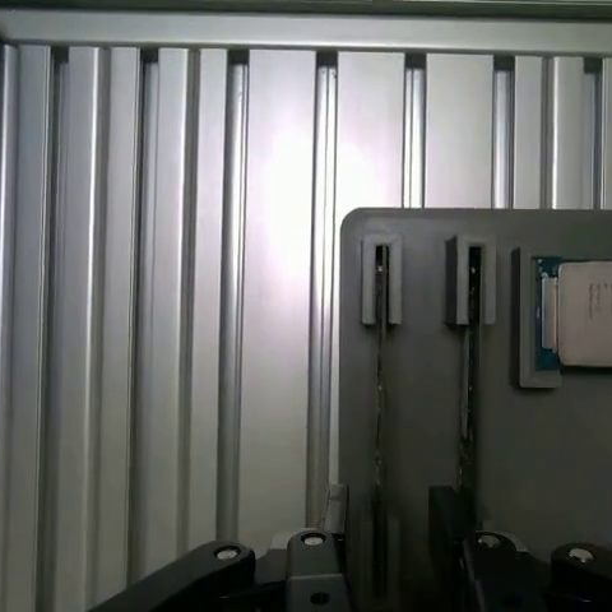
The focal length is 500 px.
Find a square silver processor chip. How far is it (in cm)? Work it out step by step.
Location: (604, 296)
Opposite edges: (604, 262), (604, 366)
Apparent size = 366 - 262 = 104 px
Actual size ≈ 4.2 cm
Distance from the camera = focal length * actual size / apparent size = 500 * 4.2 / 104 = 20.2 cm
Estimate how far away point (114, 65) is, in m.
0.223
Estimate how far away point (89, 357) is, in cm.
22.2
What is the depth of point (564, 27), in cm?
22.4
